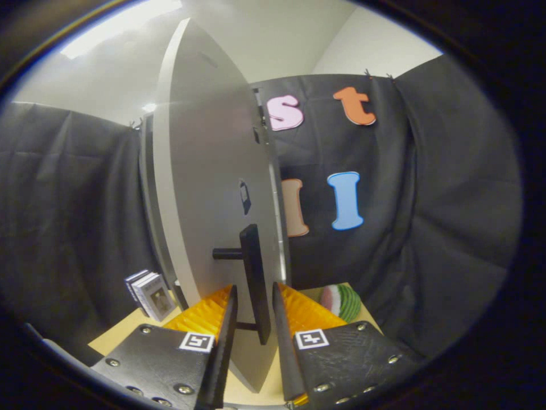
Q: What's the depth of the spot at <140, 321> in this frame in centimetres? Use a full sentence.
A: From the viewpoint of this photo, the spot at <140, 321> is 56.9 centimetres away.
Q: distance from the spot at <135, 185> to the spot at <140, 321> in centimetres? Use a full sentence.
A: The estimated distance from the spot at <140, 321> to the spot at <135, 185> is 95.7 centimetres.
Q: At what distance from the camera does the spot at <401, 152> appear in centimetres? Use a full sentence.
A: Looking through the camera, the spot at <401, 152> is about 80.4 centimetres away.
Q: camera to the spot at <363, 102> longer than camera to the spot at <202, 326>? Write 1 for yes and 0 for no.
A: 1
Q: For the log: distance between the spot at <380, 311> and the spot at <401, 152> in centimetres? Use a full sentence.
A: distance from the spot at <380, 311> to the spot at <401, 152> is roughly 116.9 centimetres
Q: Estimate the camera's range to the spot at <349, 254>. Answer in centimetres. Use a full sentence.
A: Relative to the camera, the spot at <349, 254> sits at a depth of 95.8 centimetres.
Q: What is the distance between the camera and the spot at <380, 311> in centimetres? Use a full sentence.
A: The image puts the spot at <380, 311> at a depth of 93.5 centimetres.
Q: Looking at this photo, what's the depth of the spot at <135, 185> in centimetres? Use a full sentence.
A: Along the camera's viewing axis, the spot at <135, 185> is 97.8 centimetres out.
